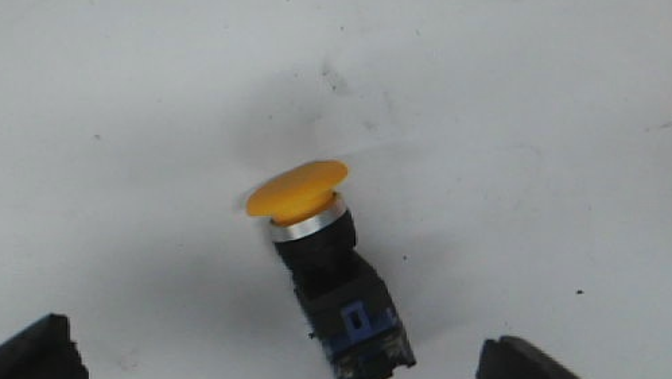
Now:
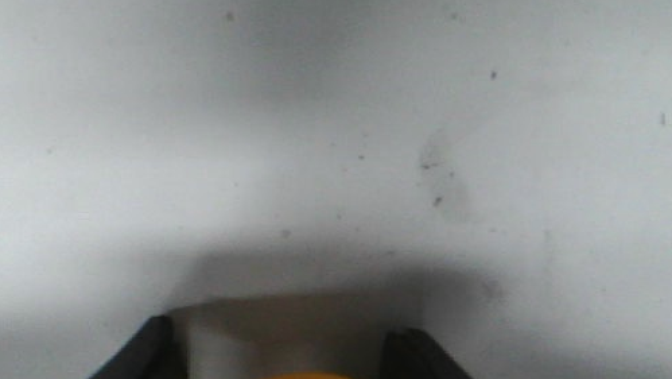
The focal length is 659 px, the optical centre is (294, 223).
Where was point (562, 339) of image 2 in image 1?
[404, 139]
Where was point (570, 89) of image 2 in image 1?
[371, 28]
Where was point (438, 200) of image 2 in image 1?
[334, 87]
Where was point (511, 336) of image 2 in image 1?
[381, 143]
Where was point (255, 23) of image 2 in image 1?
[236, 28]
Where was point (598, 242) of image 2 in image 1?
[404, 91]
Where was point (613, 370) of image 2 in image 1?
[431, 149]
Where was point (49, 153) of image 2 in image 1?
[159, 101]
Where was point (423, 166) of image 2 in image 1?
[321, 73]
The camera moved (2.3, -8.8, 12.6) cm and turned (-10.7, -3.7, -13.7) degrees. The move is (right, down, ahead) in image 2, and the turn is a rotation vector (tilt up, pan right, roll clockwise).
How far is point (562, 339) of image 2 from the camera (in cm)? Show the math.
Same point in image 1: (404, 139)
Lens distortion: small
Corrected for the turn = (404, 139) rotated by (10.7, 3.7, 13.7) degrees = (486, 44)
Parallax in y = 44 - 339 = -295 px
Pixels from centre = 44 - 223 = -179 px
Depth = (focal length * move down - pixels from centre * move ahead) / parallax = (659 * (-8.8) - (-179) * 12.6) / (-295) = (-5799.2 - (-2255.4)) / (-295) = -3543.8 / (-295) = 12.0 cm
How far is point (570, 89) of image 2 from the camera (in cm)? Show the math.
Same point in image 1: (371, 28)
Lens distortion: small
Corrected for the turn = (371, 28) rotated by (10.7, 3.7, 13.7) degrees = (485, -86)
Parallax in y = -86 - 89 = -175 px
Pixels from centre = -86 - 223 = -309 px
Depth = (focal length * move down - pixels from centre * move ahead) / parallax = (659 * (-8.8) - (-309) * 12.6) / (-175) = (-5799.2 - (-3893.4)) / (-175) = -1905.8 / (-175) = 10.9 cm
